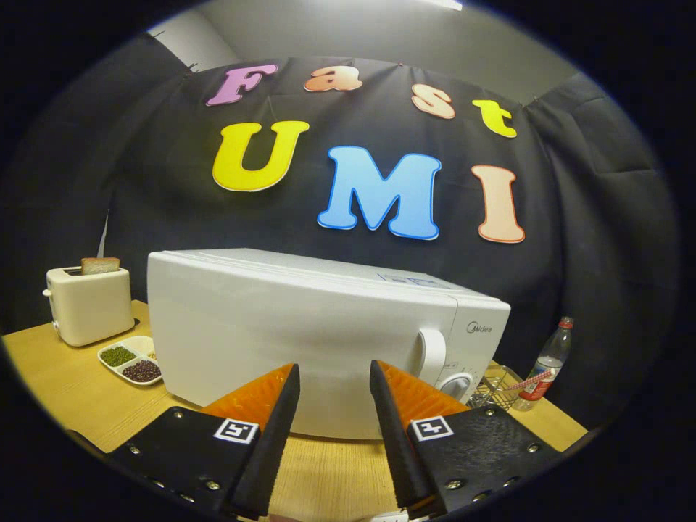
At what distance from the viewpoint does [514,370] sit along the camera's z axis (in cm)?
56.3

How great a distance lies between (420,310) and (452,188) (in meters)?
0.599

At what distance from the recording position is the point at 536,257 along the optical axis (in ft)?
1.873

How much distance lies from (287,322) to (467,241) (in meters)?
0.596

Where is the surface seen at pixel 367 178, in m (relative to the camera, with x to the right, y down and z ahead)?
(0.057, -0.270, 0.642)

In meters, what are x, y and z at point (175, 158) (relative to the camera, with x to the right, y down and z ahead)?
(-0.602, -0.430, 0.600)

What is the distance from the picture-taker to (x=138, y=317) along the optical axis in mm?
427

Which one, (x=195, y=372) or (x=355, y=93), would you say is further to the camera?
(x=355, y=93)

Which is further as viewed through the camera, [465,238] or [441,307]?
[465,238]

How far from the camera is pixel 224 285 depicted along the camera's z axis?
0.597 ft

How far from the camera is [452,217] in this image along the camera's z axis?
631 millimetres

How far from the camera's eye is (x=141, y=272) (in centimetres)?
57.1

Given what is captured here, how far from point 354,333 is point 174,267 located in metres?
0.180

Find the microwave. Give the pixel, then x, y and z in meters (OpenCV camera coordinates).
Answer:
(299, 333), at (-0.040, 0.069, 0.186)

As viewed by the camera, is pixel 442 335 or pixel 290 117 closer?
pixel 442 335

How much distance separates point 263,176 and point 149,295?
22.00 inches

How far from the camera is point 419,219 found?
632mm

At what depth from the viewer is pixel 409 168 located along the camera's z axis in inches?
25.44
